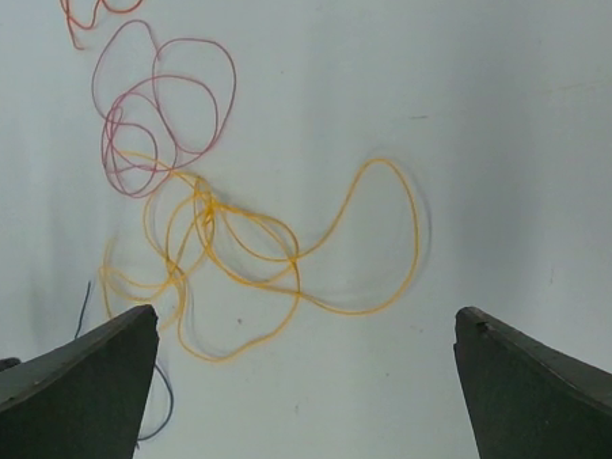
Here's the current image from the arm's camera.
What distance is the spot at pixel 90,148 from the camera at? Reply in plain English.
The camera depth at the spot at pixel 90,148 is 50.7 centimeters.
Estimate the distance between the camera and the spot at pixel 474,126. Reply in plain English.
In camera coordinates, the spot at pixel 474,126 has a depth of 33.6 centimeters.
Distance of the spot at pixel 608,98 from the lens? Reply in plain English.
The distance between the camera and the spot at pixel 608,98 comes out to 30.0 centimeters.
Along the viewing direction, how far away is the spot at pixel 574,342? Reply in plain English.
Seen from the camera, the spot at pixel 574,342 lies at a depth of 30.3 centimeters.
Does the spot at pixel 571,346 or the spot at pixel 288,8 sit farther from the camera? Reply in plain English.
Of the spot at pixel 571,346 and the spot at pixel 288,8, the one with the larger depth is the spot at pixel 288,8.
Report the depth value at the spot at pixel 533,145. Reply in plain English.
The camera depth at the spot at pixel 533,145 is 31.8 centimeters.
